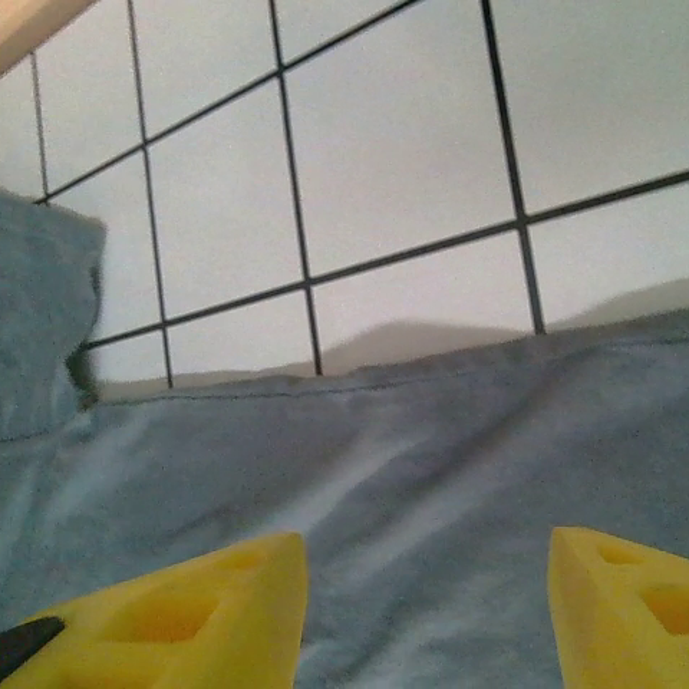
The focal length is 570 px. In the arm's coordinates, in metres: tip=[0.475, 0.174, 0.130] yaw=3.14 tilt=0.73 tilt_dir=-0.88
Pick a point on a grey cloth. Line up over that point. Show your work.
Grey cloth: pixel (530, 460)
Spot straight below the gripper: (591, 472)
Offset right in the image ≈ -0.021 m
Offset up in the image ≈ 0.004 m
Image right, in the arm's axes = (cos(yaw), sin(yaw)) = (cos(3.14), sin(3.14)) = (-1.000, 0.002)
Image up, in the arm's axes = (-sin(yaw), cos(yaw)) = (-0.002, -1.000)
Move = offset right * image right + offset up * image up = -0.021 * (-1.000, 0.002) + 0.004 * (-0.002, -1.000) = (0.021, -0.004) m
New position = tip + move = (0.475, 0.174) + (0.021, -0.004) = (0.496, 0.170) m
Length of the move = sqrt(0.021^2 + (-0.004)^2) = 0.021 m
Already lined up (within 0.02 m)? 0.021 >= 0.02, so no
